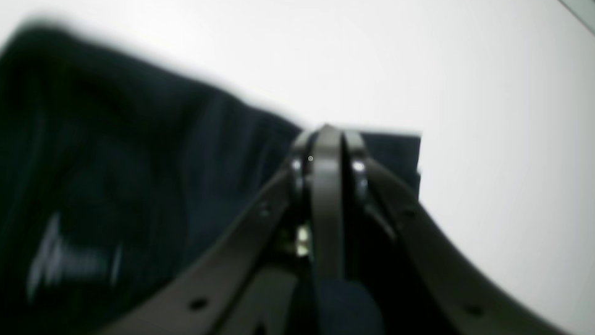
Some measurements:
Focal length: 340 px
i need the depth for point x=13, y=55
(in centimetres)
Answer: 18.0 cm
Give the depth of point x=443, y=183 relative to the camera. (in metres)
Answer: 0.262 m
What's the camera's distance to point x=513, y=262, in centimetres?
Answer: 27.0 cm
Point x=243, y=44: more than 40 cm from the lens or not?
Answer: Nope
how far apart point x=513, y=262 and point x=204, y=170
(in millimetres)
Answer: 262 mm
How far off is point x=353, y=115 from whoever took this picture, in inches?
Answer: 9.7 in
